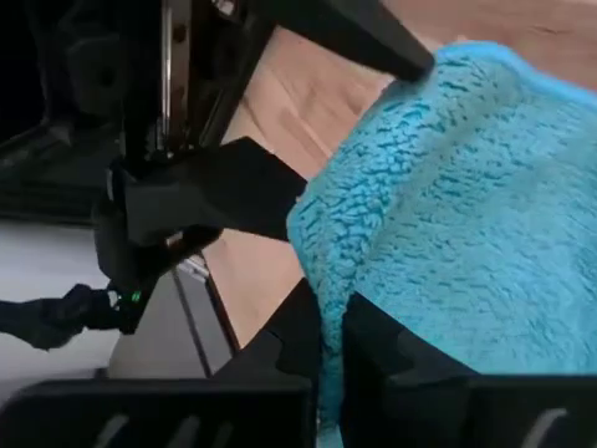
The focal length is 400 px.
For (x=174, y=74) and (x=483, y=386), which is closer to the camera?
(x=483, y=386)

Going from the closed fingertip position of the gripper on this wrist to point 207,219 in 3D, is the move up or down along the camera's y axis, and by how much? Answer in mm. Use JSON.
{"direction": "up", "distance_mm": 21}

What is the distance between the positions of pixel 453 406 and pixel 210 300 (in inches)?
19.14

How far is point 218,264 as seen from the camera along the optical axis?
496 millimetres

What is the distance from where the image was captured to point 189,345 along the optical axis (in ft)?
7.895

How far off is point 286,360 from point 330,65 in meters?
0.347

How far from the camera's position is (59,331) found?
599 millimetres

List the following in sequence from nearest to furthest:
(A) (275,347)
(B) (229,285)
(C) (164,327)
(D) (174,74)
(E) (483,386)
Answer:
(E) (483,386) < (A) (275,347) < (D) (174,74) < (B) (229,285) < (C) (164,327)

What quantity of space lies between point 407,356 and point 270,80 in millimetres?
417

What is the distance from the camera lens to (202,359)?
89.75 inches

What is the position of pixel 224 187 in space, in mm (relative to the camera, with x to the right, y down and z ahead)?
(-24, -12, 130)

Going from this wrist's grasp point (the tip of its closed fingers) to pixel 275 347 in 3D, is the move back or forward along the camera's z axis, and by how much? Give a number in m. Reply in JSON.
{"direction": "back", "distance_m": 0.043}

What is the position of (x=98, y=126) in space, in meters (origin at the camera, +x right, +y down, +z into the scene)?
(-0.062, -0.030, 0.123)

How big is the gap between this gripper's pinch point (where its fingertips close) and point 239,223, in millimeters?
37

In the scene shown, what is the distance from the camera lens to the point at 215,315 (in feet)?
1.611

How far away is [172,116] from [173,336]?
8.904ft

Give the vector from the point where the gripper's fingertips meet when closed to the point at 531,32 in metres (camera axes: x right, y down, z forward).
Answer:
(0.128, -0.130, 0.127)

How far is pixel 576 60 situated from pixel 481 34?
0.203 feet

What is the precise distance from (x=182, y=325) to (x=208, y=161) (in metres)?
2.579

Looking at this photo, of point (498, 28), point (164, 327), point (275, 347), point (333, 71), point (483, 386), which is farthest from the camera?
point (164, 327)

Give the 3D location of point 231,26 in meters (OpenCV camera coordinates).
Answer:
(-0.022, -0.065, 0.132)

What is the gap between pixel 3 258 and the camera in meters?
2.470

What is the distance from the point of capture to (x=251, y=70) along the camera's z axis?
0.465 meters

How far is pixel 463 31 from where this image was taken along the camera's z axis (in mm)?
270

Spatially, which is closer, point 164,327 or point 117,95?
point 117,95

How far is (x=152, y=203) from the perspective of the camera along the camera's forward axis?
0.424ft
